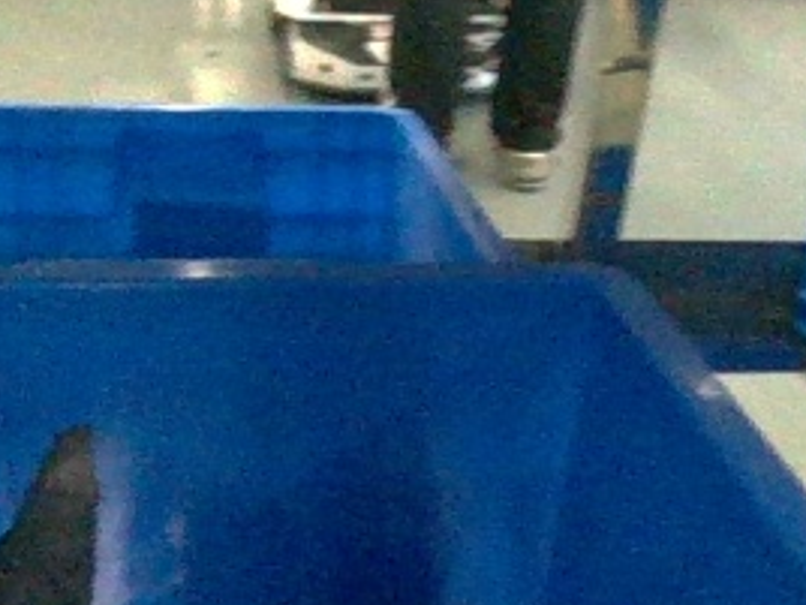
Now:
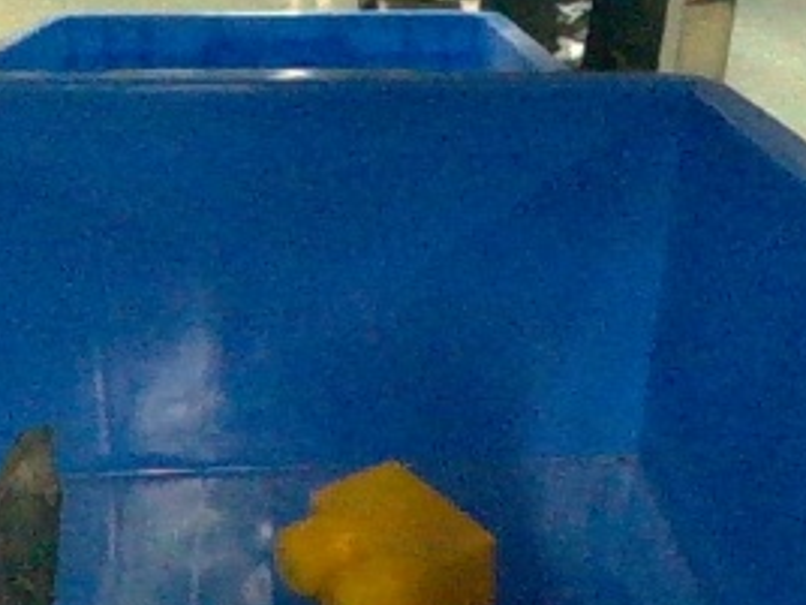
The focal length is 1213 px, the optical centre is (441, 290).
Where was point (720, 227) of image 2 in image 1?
[623, 436]
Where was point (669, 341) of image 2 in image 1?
[572, 524]
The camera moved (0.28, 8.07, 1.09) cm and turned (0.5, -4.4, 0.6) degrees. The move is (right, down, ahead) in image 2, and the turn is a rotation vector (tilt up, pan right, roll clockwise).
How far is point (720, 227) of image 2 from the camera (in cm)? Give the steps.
Same point in image 1: (623, 436)
Lens distortion: small
Without the rotation = (623, 436) rotated by (-0.5, 4.4, -0.6) degrees = (721, 447)
Disparity in y = 447 - 227 = 220 px
Pixels from centre = 447 - 290 = 157 px
Depth = (focal length × move down - pixels from centre × move ahead) / disparity = (1213 × 8.07 - 157 × 1.09) / 220 = (9788.91 - 171.13) / 220 = 9617.78 / 220 = 43.7 cm
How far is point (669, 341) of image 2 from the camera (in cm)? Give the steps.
Same point in image 1: (572, 524)
Lens distortion: small
Without the rotation = (572, 524) rotated by (-0.5, 4.4, -0.6) degrees = (670, 536)
Disparity in y = 536 - 341 = 195 px
Pixels from centre = 536 - 290 = 246 px
Depth = (focal length × move down - pixels from centre × move ahead) / disparity = (1213 × 8.07 - 246 × 1.09) / 195 = (9788.91 - 268.14) / 195 = 9520.77 / 195 = 48.8 cm
